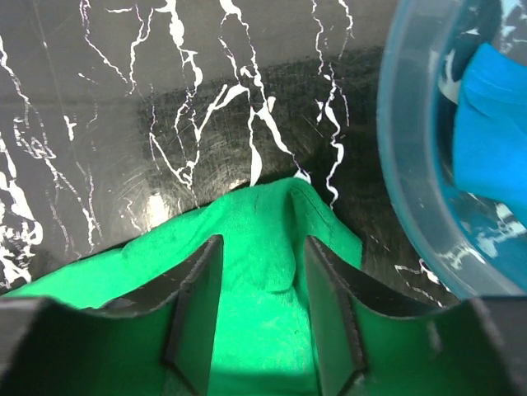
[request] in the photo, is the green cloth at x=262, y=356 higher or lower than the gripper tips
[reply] Lower
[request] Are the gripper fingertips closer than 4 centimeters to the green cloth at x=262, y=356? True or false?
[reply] False
